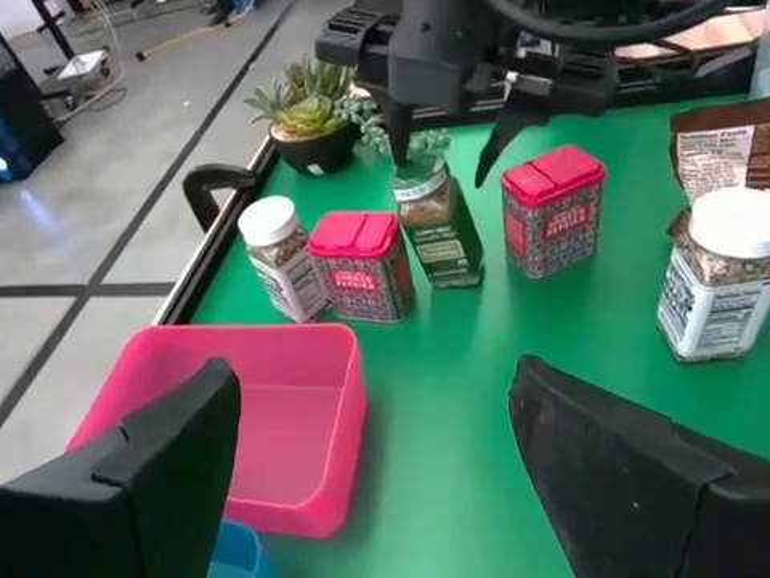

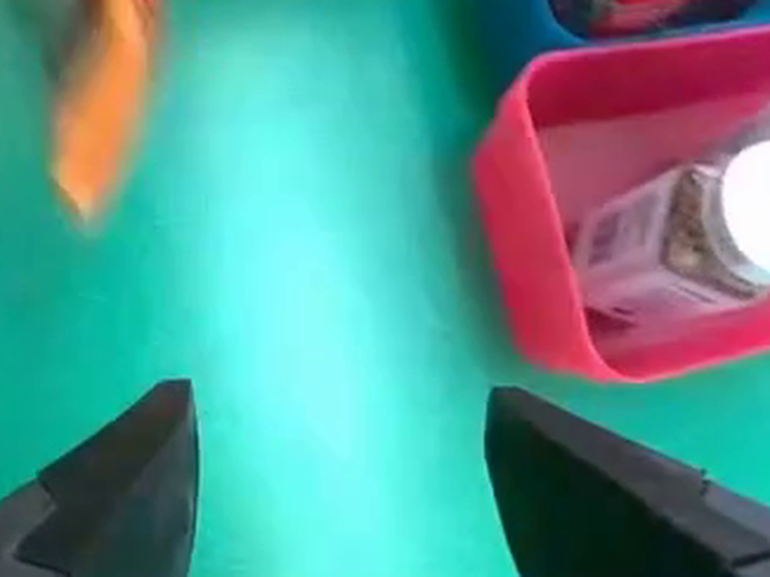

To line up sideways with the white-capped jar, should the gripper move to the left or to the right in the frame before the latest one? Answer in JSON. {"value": "right"}
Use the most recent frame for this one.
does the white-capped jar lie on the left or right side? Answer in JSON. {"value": "right"}
